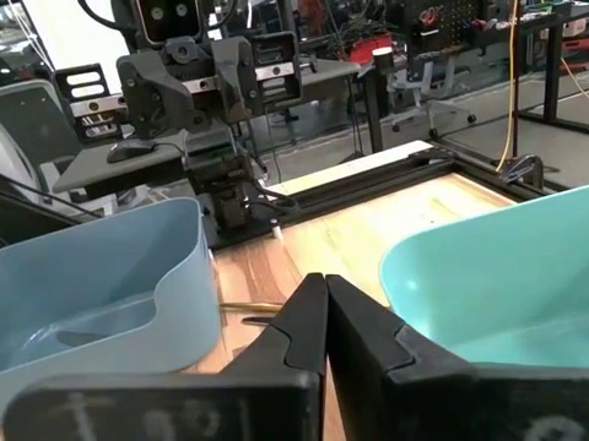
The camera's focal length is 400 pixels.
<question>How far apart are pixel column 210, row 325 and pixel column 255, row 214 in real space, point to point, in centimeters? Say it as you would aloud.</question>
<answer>twenty-six centimetres</answer>
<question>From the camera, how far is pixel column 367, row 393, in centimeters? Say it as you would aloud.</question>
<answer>seven centimetres</answer>
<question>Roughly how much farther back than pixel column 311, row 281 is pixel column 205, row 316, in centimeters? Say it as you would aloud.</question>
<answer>twenty-nine centimetres</answer>
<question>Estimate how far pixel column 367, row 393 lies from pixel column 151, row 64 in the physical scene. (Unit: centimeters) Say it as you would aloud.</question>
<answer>twenty-nine centimetres</answer>
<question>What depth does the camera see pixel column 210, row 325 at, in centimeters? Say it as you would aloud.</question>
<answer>forty centimetres</answer>
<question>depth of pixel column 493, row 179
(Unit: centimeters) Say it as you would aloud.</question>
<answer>fifty-seven centimetres</answer>
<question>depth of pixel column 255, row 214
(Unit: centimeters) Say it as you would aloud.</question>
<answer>sixty-three centimetres</answer>
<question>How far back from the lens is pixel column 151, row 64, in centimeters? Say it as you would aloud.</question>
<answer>twenty-nine centimetres</answer>
